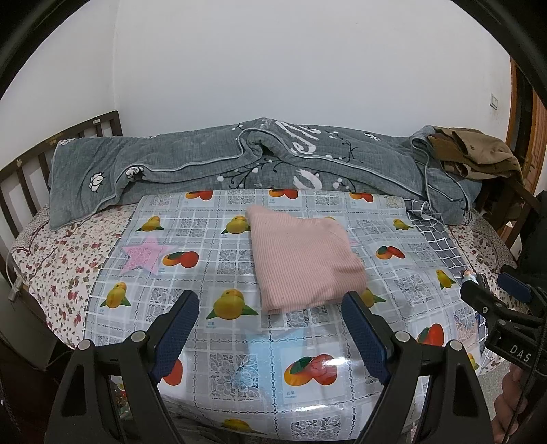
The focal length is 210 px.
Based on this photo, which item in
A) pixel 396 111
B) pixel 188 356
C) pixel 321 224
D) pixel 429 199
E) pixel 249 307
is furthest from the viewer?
pixel 396 111

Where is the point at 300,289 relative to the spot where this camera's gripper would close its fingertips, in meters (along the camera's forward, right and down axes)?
(0.196, 0.048, 0.047)

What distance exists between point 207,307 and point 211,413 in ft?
0.611

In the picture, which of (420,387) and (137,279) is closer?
(420,387)

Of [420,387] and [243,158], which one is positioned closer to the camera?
[420,387]

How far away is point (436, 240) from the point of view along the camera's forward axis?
508 millimetres

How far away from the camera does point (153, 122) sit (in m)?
0.873

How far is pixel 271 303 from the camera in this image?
317 millimetres

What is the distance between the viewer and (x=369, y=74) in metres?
0.666

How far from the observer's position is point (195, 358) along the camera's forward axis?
283 mm

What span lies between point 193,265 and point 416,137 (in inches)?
32.07

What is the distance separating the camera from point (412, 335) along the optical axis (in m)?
0.292

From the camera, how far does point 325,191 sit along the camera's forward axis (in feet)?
1.970

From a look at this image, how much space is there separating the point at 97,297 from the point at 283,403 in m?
0.416

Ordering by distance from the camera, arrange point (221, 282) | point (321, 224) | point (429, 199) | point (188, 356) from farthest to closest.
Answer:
1. point (429, 199)
2. point (321, 224)
3. point (221, 282)
4. point (188, 356)

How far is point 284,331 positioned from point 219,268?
0.181 meters

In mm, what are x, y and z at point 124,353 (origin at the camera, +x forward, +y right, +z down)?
(60, -59, 47)

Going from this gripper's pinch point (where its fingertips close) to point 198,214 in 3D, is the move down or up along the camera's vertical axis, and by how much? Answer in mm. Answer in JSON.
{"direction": "up", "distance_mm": 98}

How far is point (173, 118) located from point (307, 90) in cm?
67.1

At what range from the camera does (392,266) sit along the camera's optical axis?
0.415 meters

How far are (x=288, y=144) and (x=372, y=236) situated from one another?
39.4cm

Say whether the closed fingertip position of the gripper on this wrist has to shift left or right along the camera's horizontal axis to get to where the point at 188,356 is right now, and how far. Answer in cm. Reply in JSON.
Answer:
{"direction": "left", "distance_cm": 13.2}

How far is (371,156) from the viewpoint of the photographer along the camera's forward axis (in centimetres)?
63.1

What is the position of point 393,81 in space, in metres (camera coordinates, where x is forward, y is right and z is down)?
(0.660, 0.586, -0.743)

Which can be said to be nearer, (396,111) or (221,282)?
(221,282)

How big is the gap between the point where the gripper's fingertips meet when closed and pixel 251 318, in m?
0.227

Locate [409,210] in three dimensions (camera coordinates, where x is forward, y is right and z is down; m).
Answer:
(0.595, 0.469, -0.091)
